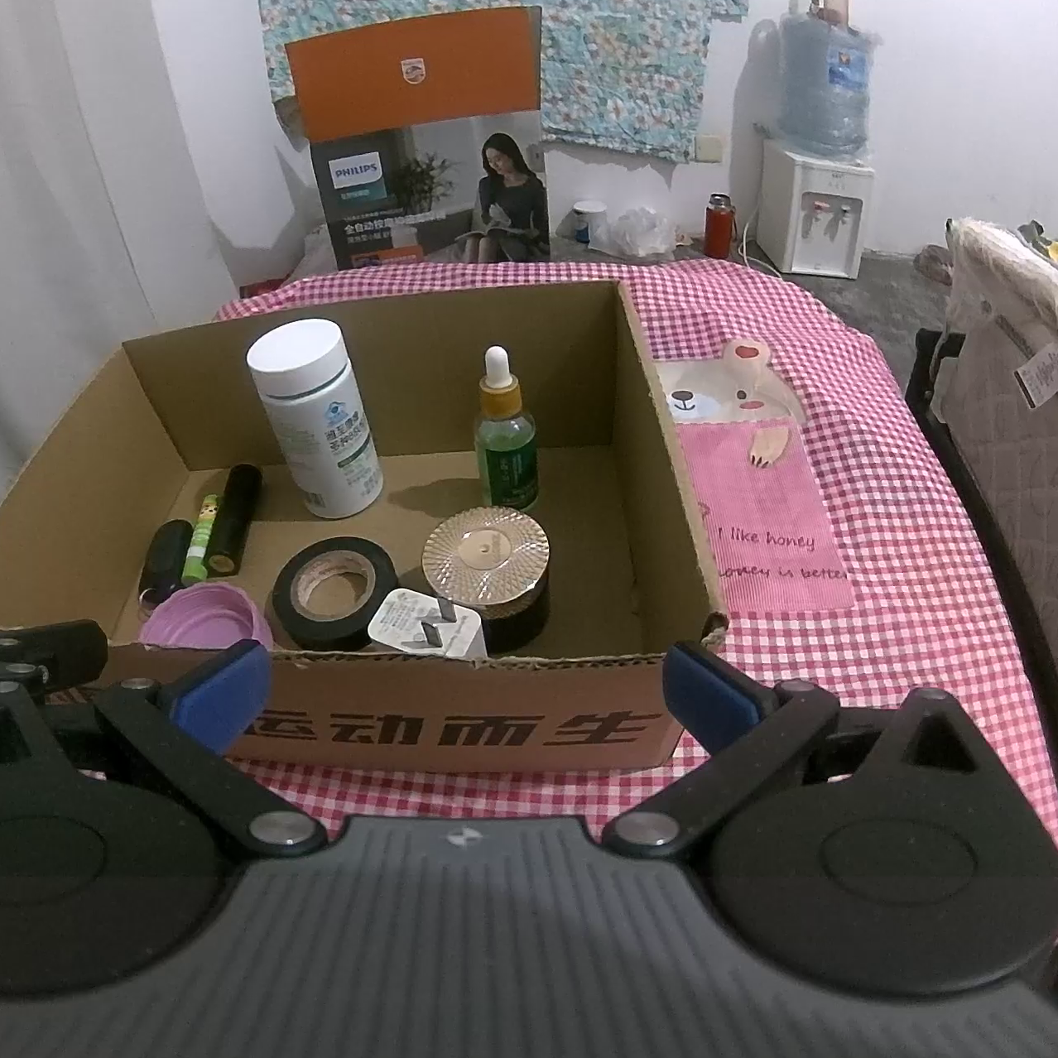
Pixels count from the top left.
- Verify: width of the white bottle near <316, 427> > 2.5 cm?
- yes
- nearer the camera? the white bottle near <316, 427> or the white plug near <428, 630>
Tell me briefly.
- The white plug is nearer the lens.
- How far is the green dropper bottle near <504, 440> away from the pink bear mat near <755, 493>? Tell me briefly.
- It's about 17.4 cm.
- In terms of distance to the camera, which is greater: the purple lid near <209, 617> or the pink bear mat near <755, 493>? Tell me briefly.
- The farther one is the pink bear mat.
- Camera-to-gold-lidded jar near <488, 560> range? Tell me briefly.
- Maybe 29.0 cm.
